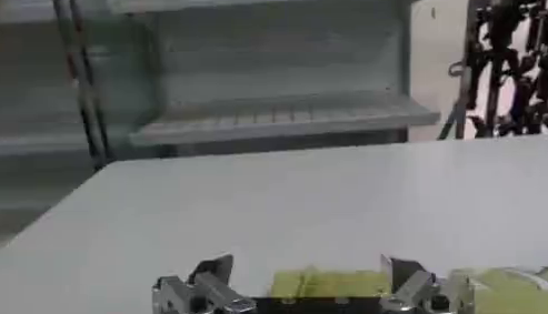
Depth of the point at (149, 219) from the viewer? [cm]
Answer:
42.7
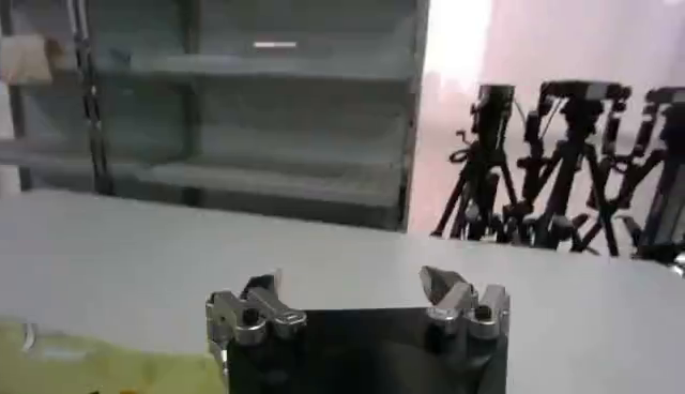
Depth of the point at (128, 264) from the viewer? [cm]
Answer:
46.4
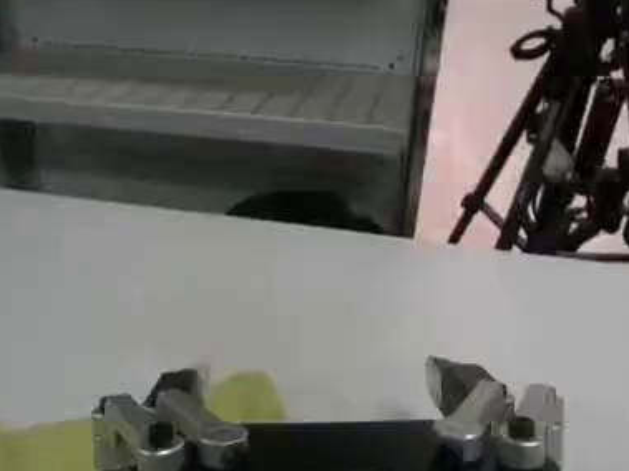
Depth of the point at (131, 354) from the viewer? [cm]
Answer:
25.8
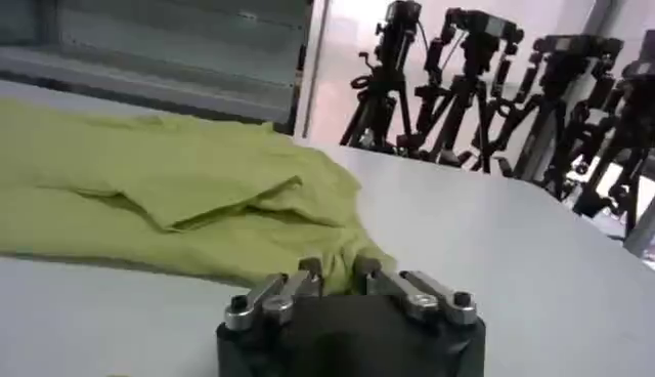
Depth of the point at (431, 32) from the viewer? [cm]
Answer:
133.6
